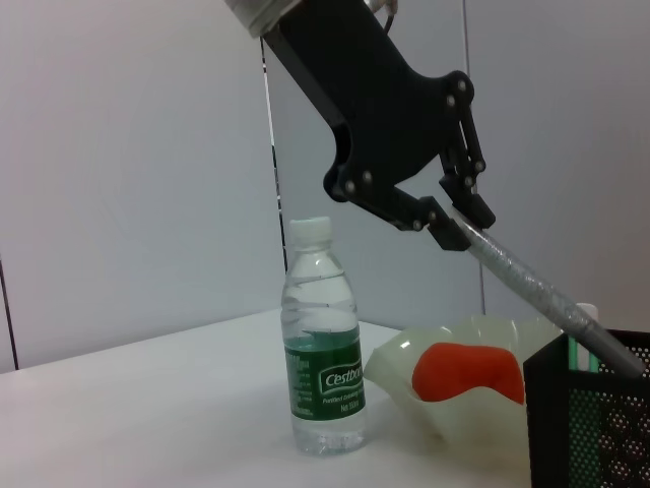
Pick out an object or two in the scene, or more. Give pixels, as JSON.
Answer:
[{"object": "silvery stick", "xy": [538, 295]}]

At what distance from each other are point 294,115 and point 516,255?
43.3 centimetres

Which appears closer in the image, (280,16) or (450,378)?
(280,16)

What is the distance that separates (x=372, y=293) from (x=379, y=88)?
0.58m

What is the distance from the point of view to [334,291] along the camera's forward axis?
0.46m

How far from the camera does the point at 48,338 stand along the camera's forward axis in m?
0.83

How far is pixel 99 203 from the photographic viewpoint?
0.85 meters

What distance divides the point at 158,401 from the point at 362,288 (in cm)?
33.5

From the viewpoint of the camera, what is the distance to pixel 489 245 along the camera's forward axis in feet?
1.06

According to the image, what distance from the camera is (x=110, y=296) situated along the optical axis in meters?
0.87

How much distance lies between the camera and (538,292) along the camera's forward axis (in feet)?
1.03

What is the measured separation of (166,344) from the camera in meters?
0.85

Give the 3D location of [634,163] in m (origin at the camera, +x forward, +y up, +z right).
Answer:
(0.525, 0.069, 0.255)

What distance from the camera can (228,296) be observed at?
3.154 feet

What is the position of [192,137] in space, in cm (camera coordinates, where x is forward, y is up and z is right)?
(91.5, 15.9, -20.7)

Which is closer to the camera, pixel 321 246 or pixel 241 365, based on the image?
pixel 321 246

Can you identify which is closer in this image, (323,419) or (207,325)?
(323,419)

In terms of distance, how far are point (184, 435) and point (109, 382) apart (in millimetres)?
213
